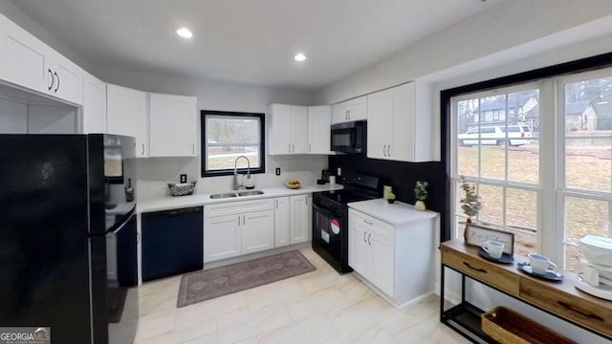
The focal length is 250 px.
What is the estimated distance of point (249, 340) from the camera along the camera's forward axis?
204cm

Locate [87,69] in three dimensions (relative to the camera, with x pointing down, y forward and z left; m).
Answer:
(-1.19, 2.85, 2.53)

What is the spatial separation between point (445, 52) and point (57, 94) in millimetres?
3023

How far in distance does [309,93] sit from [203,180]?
235 centimetres

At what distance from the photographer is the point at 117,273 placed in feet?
5.34

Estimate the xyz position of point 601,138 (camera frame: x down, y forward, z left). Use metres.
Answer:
(-0.23, 1.65, -1.98)

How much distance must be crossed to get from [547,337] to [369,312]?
50.8 inches

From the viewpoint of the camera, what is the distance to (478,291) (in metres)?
2.32

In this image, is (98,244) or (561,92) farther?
(561,92)

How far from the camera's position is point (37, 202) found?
1.31m

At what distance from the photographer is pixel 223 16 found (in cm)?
190

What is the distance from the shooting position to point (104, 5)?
1.74m

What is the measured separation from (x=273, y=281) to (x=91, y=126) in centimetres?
245

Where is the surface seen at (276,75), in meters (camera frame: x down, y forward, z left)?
(-1.33, 3.38, 0.40)

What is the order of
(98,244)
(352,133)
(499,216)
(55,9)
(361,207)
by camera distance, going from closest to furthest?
(98,244) < (55,9) < (499,216) < (361,207) < (352,133)

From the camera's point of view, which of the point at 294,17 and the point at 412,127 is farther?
the point at 412,127

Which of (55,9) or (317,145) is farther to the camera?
(317,145)

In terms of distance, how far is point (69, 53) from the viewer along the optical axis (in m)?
2.49

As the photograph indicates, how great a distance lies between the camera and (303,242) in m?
3.81

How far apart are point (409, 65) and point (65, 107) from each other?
3127 mm

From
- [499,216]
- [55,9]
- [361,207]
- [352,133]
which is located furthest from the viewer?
[352,133]

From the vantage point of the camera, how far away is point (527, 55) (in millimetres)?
1880

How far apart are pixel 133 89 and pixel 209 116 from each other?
3.17 ft
